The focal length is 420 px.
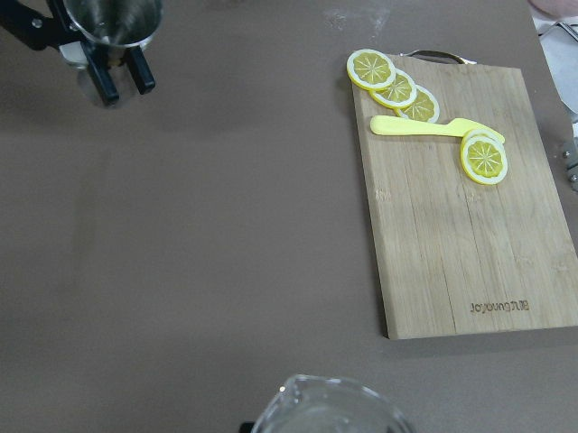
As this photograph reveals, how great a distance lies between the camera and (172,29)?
18.16 inches

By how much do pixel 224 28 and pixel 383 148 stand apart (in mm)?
228

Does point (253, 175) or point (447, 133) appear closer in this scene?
point (253, 175)

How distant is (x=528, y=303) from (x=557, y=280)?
0.164 feet

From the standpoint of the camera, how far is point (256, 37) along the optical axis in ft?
1.59

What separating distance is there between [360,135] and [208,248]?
20.9cm

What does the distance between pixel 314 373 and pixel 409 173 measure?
22.9cm

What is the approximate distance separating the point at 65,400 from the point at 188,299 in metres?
0.12

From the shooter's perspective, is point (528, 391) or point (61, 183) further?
point (528, 391)

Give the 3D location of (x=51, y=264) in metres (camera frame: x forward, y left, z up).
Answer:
(0.353, 0.201, -0.042)

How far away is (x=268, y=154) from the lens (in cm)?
43.8

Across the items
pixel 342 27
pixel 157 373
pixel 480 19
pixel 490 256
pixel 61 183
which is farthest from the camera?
pixel 480 19

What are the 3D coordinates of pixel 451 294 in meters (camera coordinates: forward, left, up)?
(0.415, -0.160, -0.079)

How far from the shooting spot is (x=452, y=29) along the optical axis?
22.41 inches

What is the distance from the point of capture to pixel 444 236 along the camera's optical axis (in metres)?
0.43

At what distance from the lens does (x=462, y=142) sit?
473 millimetres

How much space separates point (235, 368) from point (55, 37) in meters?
0.29

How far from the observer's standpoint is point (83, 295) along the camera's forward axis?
0.35m

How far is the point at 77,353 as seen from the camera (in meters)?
0.34

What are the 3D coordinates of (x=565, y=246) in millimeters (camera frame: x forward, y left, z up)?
(469, -310, -36)

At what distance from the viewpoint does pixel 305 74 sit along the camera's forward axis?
1.590 feet

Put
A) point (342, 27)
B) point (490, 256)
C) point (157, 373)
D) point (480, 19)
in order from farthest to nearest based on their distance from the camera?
point (480, 19), point (342, 27), point (490, 256), point (157, 373)

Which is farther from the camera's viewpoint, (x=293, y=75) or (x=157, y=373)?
(x=293, y=75)
